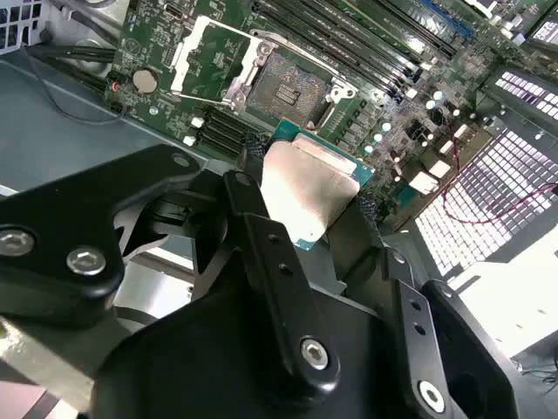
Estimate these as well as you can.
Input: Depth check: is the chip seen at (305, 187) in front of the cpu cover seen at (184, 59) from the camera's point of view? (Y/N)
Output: Y
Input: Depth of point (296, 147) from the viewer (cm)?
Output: 14.1 cm
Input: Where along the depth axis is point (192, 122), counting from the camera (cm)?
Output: 30.3 cm
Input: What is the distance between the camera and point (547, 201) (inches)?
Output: 8.8 in
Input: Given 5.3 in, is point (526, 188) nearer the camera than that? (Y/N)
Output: N
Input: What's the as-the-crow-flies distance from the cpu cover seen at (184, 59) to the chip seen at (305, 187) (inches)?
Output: 6.3 in
